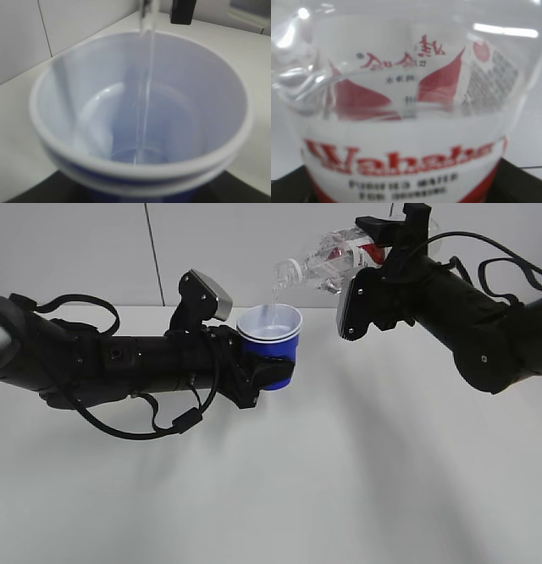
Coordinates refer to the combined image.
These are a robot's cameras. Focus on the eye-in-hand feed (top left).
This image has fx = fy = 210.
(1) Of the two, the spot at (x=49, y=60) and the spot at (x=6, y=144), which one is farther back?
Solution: My answer is the spot at (x=49, y=60).
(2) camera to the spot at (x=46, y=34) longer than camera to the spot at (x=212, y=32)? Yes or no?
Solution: no
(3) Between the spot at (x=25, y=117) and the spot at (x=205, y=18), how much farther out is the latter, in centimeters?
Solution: Roughly 33.1 cm farther from the camera.
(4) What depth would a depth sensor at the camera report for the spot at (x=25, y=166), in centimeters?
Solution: That's 23.6 cm.
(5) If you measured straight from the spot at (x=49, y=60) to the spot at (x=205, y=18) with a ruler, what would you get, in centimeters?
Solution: Looks like 45.7 cm.
